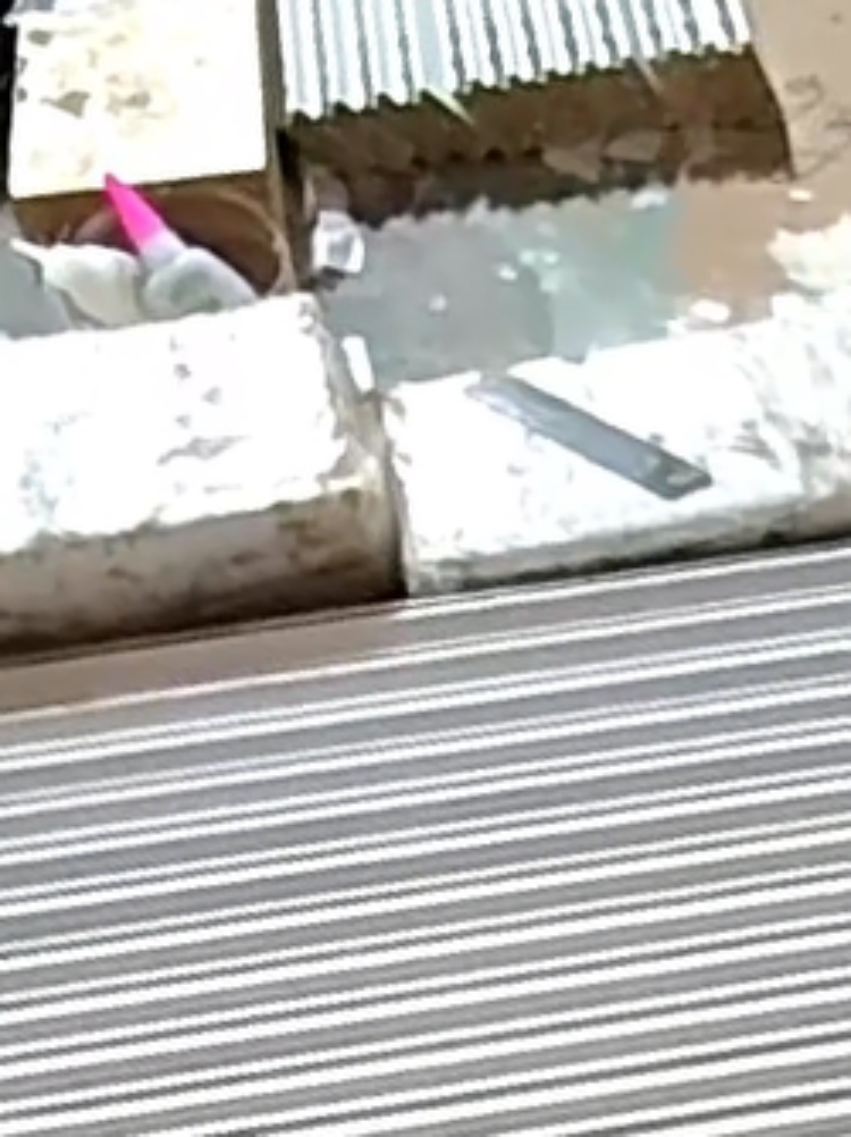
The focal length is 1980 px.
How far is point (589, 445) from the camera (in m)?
0.727
